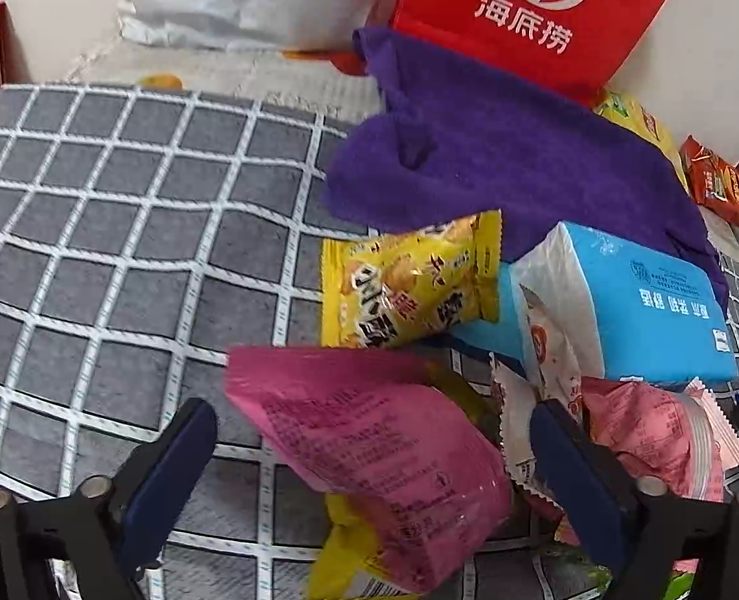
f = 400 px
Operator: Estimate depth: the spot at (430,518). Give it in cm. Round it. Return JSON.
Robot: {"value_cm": 9}
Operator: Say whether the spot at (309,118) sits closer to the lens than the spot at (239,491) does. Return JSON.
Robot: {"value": false}
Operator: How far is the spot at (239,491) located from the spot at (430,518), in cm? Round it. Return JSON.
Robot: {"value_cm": 8}
